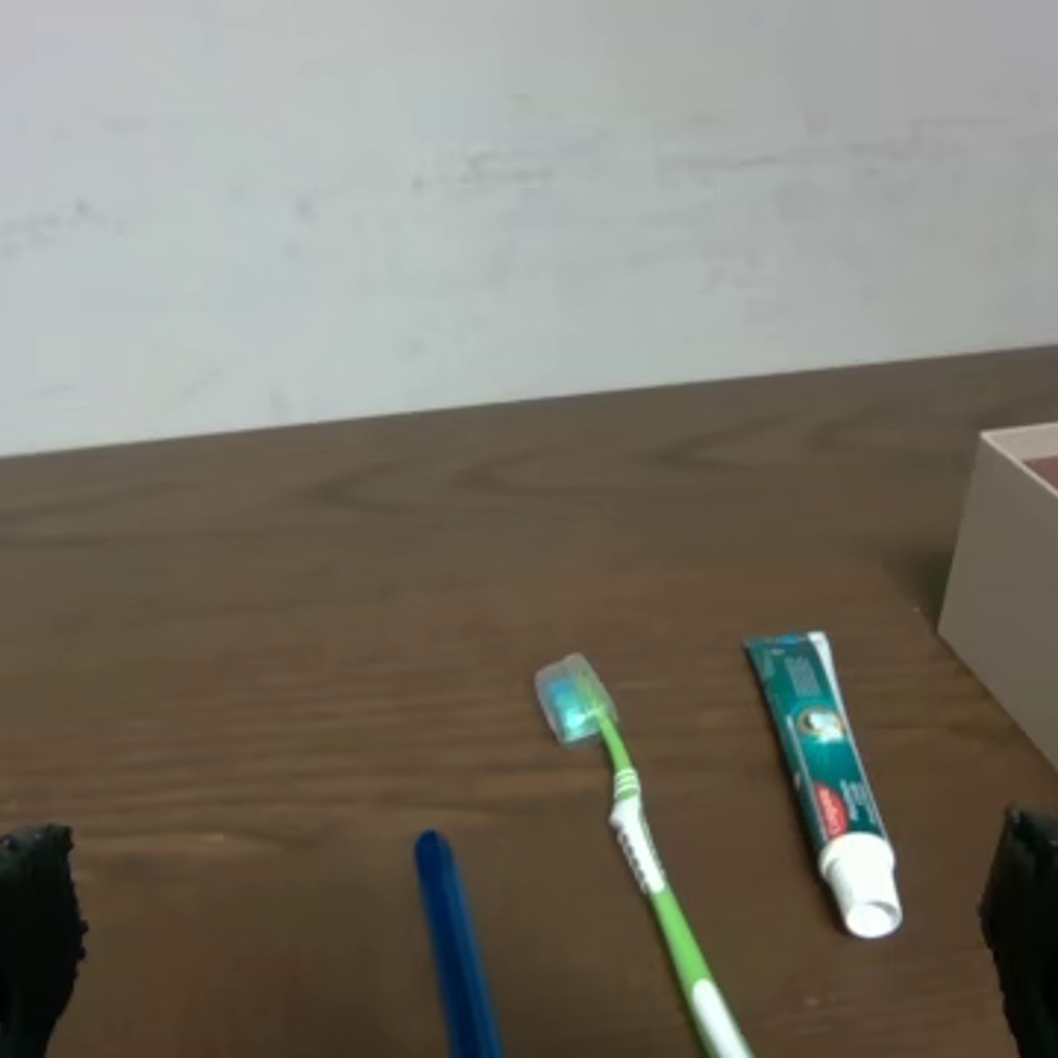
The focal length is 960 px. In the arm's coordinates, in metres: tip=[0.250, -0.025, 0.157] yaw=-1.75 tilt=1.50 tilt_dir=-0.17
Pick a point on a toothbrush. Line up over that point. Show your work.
Toothbrush: pixel (574, 700)
Where the gripper would land: below the picture
Gap right in the picture ~ 0.017 m
Gap up in the picture ~ 0.214 m
Picture right, in the arm's axes = (cos(yaw), sin(yaw)) = (cos(-1.75), sin(-1.75)) = (-0.178, -0.984)
Picture up, in the arm's axes = (-sin(yaw), cos(yaw)) = (0.984, -0.178)
Move = gap right * picture right + gap up * picture up = 0.017 * (-0.178, -0.984) + 0.214 * (0.984, -0.178) = (0.208, -0.055) m
Target = tip + move = (0.250, -0.025) + (0.208, -0.055) = (0.458, -0.080) m
Distance to move = sqrt(0.208**2 + (-0.055)**2) = 0.215 m
Lined up before moving (within 0.02 m)? 0.215 >= 0.02, so no
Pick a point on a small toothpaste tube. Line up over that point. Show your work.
Small toothpaste tube: pixel (789, 659)
Where the gripper would land: below the picture
Gap right in the picture ~ 0.100 m
Gap up in the picture ~ 0.227 m
Picture right, in the arm's axes = (cos(yaw), sin(yaw)) = (cos(-1.75), sin(-1.75)) = (-0.178, -0.984)
Picture up, in the arm's axes = (-sin(yaw), cos(yaw)) = (0.984, -0.178)
Move = gap right * picture right + gap up * picture up = 0.100 * (-0.178, -0.984) + 0.227 * (0.984, -0.178) = (0.206, -0.139) m
Target = tip + move = (0.250, -0.025) + (0.206, -0.139) = (0.456, -0.164) m
Distance to move = sqrt(0.206**2 + (-0.139)**2) = 0.249 m
Lined up before moving (within 0.02 m)? 0.249 >= 0.02, so no
